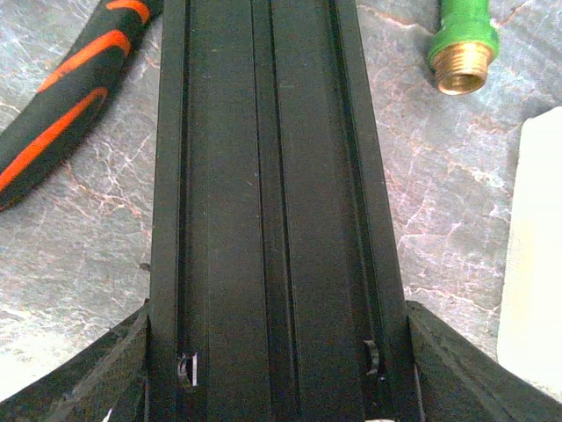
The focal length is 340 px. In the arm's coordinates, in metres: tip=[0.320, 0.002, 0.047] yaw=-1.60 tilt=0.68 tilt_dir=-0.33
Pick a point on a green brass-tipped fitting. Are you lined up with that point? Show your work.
Green brass-tipped fitting: at (461, 48)
Where the gripper would land, going straight down: (288, 335)
Error right in the picture ≈ 0.076 m
Error up in the picture ≈ 0.109 m
Picture right, in the arm's axes = (cos(yaw), sin(yaw)) = (cos(-1.60), sin(-1.60)) = (-0.029, -1.000)
Picture up, in the arm's axes = (-sin(yaw), cos(yaw)) = (1.000, -0.029)
Move = error right × picture right + error up × picture up = 0.076 × (-0.029, -1.000) + 0.109 × (1.000, -0.029) = (0.107, -0.079) m
Goal = tip + move = (0.320, 0.002) + (0.107, -0.079) = (0.427, -0.077) m
Length of the move = √(0.107² + (-0.079)²) = 0.133 m
Lined up (within 0.02 m)? 0.133 ≥ 0.02, so no
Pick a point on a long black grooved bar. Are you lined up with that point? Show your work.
Long black grooved bar: at (272, 176)
Where the gripper would land, going straight down: (288, 335)
Error right in the picture ≈ -0.006 m
Error up in the picture ≈ 0.045 m
Picture right, in the arm's axes = (cos(yaw), sin(yaw)) = (cos(-1.60), sin(-1.60)) = (-0.029, -1.000)
Picture up, in the arm's axes = (-sin(yaw), cos(yaw)) = (1.000, -0.029)
Move = error right × picture right + error up × picture up = -0.006 × (-0.029, -1.000) + 0.045 × (1.000, -0.029) = (0.045, 0.005) m
Goal = tip + move = (0.320, 0.002) + (0.045, 0.005) = (0.365, 0.007) m
Length of the move = √(0.045² + 0.005²) = 0.045 m
Lined up (within 0.02 m)? 0.045 ≥ 0.02, so no
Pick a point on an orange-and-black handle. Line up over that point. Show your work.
Orange-and-black handle: at (61, 114)
Where the gripper would land, going straight down: (288, 335)
Error right in the picture ≈ -0.072 m
Error up in the picture ≈ 0.069 m
Picture right, in the arm's axes = (cos(yaw), sin(yaw)) = (cos(-1.60), sin(-1.60)) = (-0.029, -1.000)
Picture up, in the arm's axes = (-sin(yaw), cos(yaw)) = (1.000, -0.029)
Move = error right × picture right + error up × picture up = -0.072 × (-0.029, -1.000) + 0.069 × (1.000, -0.029) = (0.071, 0.070) m
Goal = tip + move = (0.320, 0.002) + (0.071, 0.070) = (0.391, 0.072) m
Length of the move = √(0.071² + 0.070²) = 0.100 m
Lined up already (within 0.02 m)? 0.100 ≥ 0.02, so no
